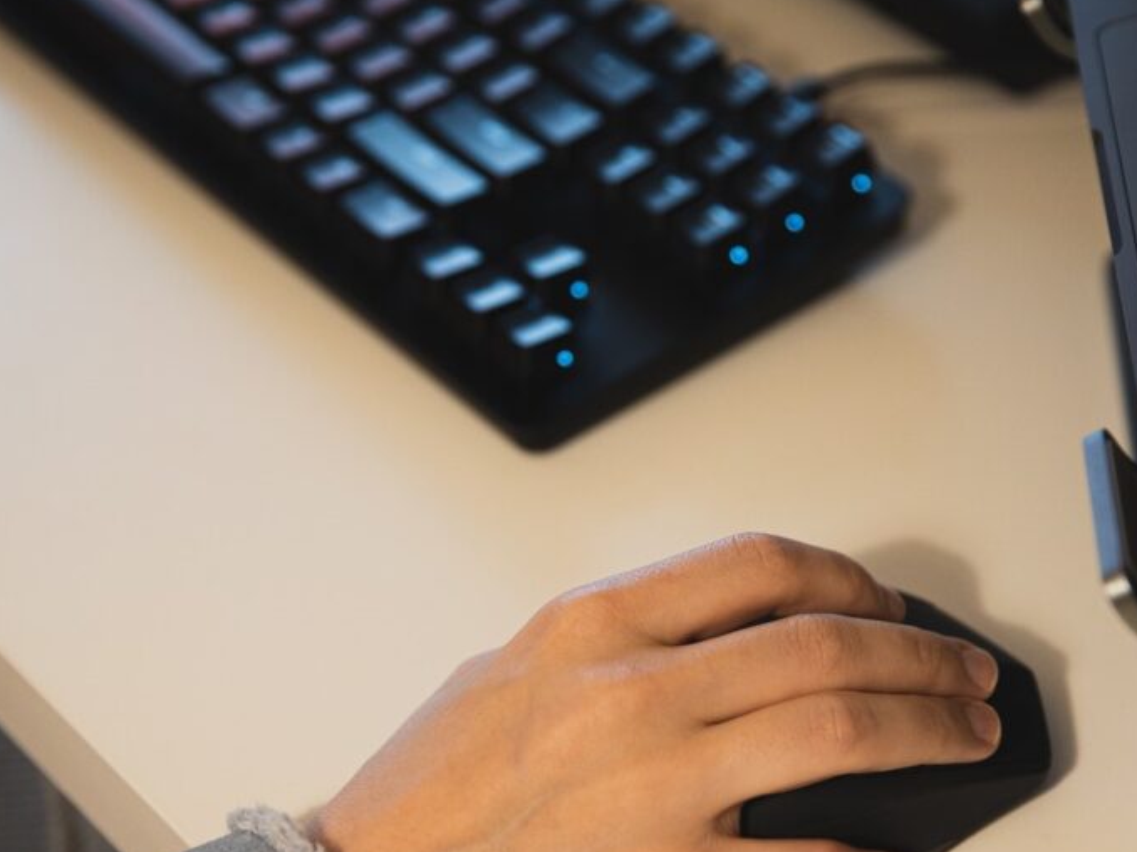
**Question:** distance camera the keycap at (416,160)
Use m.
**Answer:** 0.852 metres

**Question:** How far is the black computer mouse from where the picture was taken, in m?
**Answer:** 0.690 metres

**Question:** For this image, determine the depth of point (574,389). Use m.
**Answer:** 0.816 metres

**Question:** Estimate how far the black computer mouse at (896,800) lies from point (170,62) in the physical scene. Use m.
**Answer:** 0.375 metres

